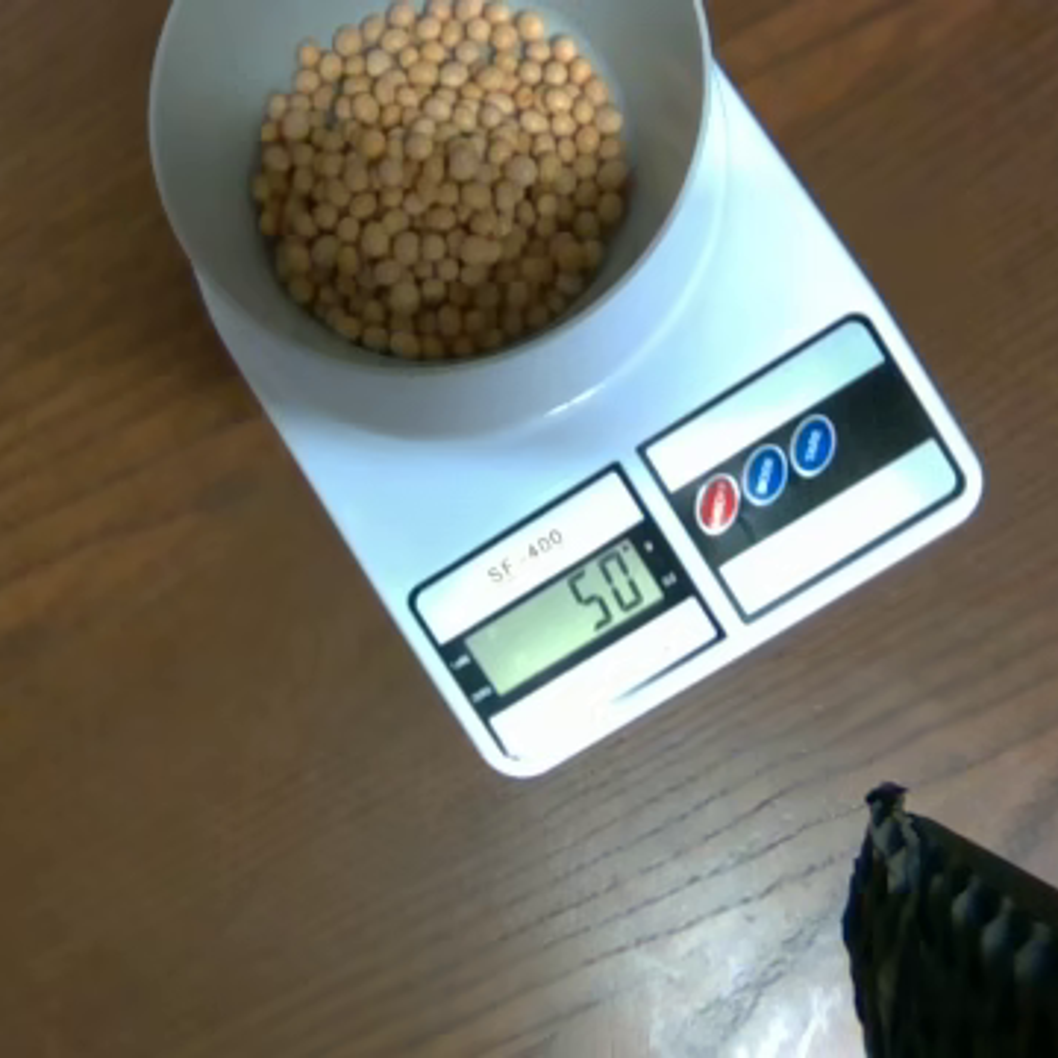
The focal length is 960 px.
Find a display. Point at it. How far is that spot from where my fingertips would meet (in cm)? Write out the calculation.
Where the fingertips would meet: at (399, 868), depth: about 9.5 cm
Display: at (589, 603), depth: about 25.6 cm
Forward = object depth - fingertip depth = 25.6 - 9.5 = 16.1 cm
Right of the fingertips: about 4.9 cm
Down from the fingertips: about -1.4 cm
Distance = sqrt(forward^2 + right^2 + down^2) = sqrt(16.1^2 + 4.9^2 + (-1.4)^2) = 16.9 cm
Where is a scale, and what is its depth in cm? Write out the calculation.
Location: (609, 512)
Opposite edges: (330, 516), (822, 217)
Span in the image = sqrt((822 - 330)^2 + (516 - 217)^2) = 576 px
True span: about 15.1 cm
Distance from the camera = focal length * true span / span in the image = 960 * 15.1 / 576 = 25.2 cm
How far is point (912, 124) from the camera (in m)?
0.265
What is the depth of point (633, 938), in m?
0.268
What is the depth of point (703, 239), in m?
0.243
